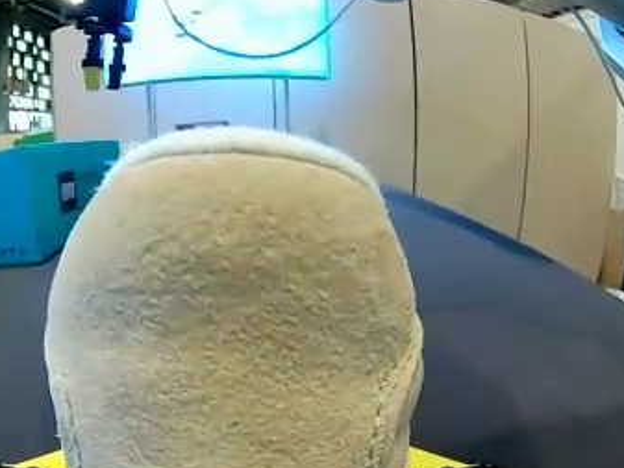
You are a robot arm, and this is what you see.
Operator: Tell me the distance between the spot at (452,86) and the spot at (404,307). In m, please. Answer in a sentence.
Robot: Measured point to point, the spot at (452,86) and the spot at (404,307) are 2.43 metres apart.
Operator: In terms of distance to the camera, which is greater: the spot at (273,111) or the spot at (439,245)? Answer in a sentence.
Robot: Measured from the camera, the farther of the spot at (273,111) and the spot at (439,245) is the spot at (273,111).
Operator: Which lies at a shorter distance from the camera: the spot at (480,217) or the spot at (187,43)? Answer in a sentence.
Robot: Between the spot at (187,43) and the spot at (480,217), the nearer to the camera turns out to be the spot at (187,43).
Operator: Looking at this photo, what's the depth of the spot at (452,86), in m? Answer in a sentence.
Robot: The distance between the lens and the spot at (452,86) is 2.15 metres.
